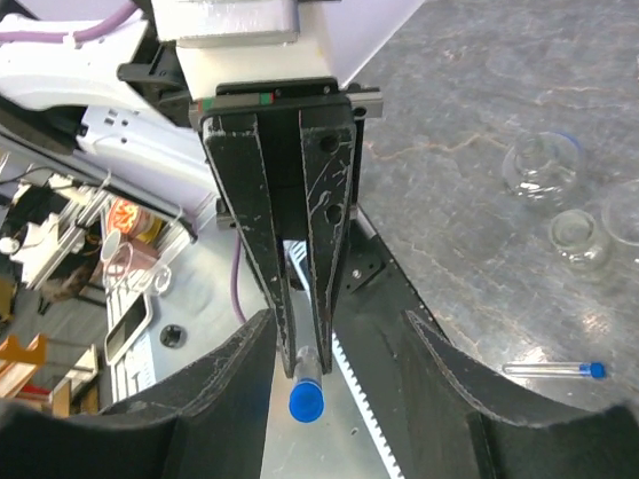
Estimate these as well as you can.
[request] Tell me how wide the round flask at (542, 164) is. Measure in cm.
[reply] 8.1 centimetres.
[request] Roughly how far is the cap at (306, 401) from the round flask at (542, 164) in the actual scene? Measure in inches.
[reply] 16.2 inches.
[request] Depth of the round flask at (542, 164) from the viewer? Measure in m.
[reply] 0.472 metres.
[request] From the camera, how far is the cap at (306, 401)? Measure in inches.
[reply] 6.4 inches.
